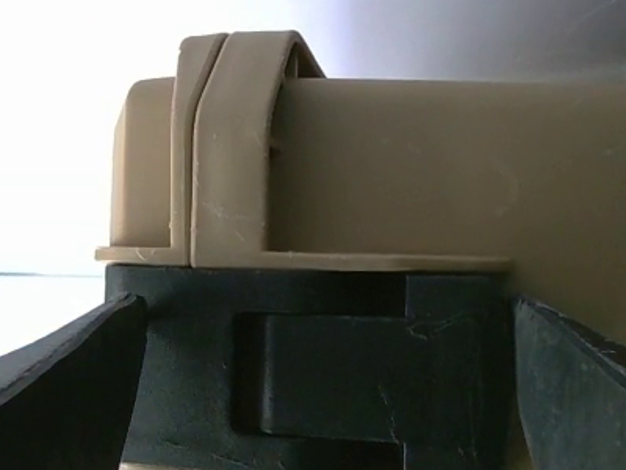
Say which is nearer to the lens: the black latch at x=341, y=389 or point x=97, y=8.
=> The black latch at x=341, y=389 is nearer the lens.
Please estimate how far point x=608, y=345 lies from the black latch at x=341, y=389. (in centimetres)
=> The distance is about 6.1 centimetres.
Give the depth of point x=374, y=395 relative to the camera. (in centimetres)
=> Maybe 14.2 centimetres.
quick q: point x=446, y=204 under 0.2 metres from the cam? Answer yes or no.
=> Yes
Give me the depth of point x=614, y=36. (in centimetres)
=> 32.6 centimetres from the camera.
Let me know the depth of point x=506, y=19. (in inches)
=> I'd estimate 12.6 inches.
